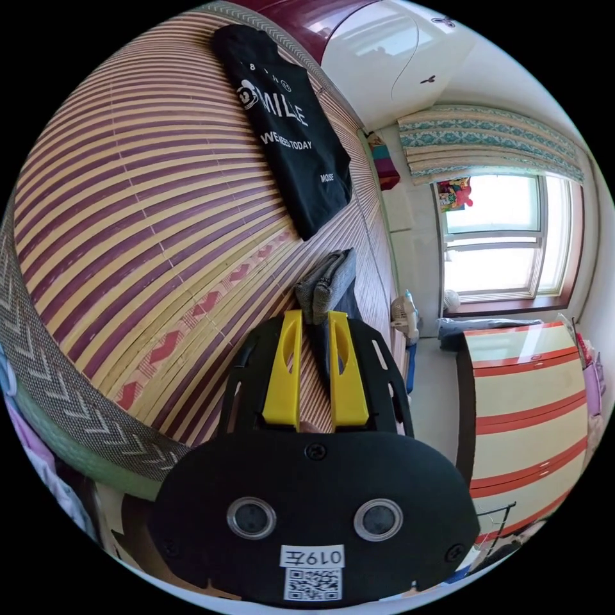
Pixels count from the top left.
Please report how much more distance separates the camera from the point at [424, 284] than from the point at [424, 221]. In m, please. 0.54 meters
Which has the larger depth value, the point at [287, 162] or the point at [414, 192]? The point at [414, 192]
Estimate how far the point at [398, 219] lies from the point at [327, 299] in the physical scene. In m, please. 2.34 meters
What distance is the point at [304, 266] from the camera at in m? 0.32 meters
